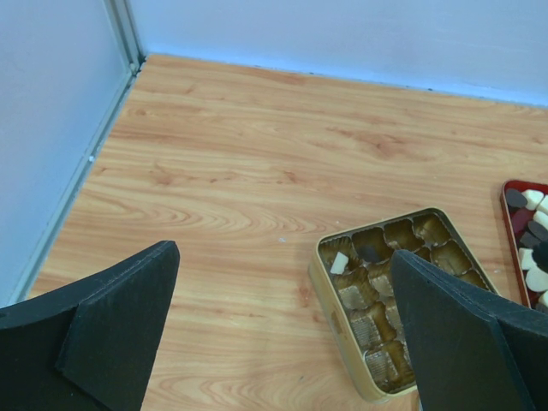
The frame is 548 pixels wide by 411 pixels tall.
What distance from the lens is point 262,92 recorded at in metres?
0.652

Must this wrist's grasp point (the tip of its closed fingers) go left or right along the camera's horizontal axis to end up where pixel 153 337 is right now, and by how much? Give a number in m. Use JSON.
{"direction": "left", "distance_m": 0.045}

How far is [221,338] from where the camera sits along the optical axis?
0.419 meters

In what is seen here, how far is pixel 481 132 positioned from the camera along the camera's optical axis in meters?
0.626

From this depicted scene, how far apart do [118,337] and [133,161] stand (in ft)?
1.623

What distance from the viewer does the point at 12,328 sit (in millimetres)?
63

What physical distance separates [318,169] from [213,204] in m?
0.166

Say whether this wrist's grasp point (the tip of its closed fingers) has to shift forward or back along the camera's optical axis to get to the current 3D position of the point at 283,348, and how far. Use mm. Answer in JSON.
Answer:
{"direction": "forward", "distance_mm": 267}

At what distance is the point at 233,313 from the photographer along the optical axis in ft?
1.428

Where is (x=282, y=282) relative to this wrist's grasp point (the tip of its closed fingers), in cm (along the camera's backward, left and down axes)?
(-31.0, -0.7, 7.6)

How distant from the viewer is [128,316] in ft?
0.344

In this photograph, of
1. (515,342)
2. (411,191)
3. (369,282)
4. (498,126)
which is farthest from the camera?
(498,126)

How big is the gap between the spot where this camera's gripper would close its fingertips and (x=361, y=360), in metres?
0.265

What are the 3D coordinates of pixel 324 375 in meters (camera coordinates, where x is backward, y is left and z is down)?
(-0.402, -0.055, 0.187)

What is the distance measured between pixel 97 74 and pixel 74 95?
2.97 inches

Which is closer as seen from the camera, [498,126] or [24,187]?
[24,187]

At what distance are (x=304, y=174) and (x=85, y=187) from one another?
313 millimetres

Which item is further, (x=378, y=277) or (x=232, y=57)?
(x=232, y=57)

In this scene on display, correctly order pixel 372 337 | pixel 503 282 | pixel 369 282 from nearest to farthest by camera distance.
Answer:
pixel 372 337 → pixel 369 282 → pixel 503 282

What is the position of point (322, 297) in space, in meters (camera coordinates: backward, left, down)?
(-0.435, -0.057, 0.109)

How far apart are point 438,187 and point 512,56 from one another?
0.954 ft

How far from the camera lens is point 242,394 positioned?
0.388 m

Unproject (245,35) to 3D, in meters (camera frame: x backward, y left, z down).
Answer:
(-0.660, 0.051, -0.302)

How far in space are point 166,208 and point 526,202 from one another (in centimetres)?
51.7

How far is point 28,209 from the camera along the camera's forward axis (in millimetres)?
484

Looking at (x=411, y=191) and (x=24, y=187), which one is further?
(x=411, y=191)

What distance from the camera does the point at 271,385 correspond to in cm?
39.4
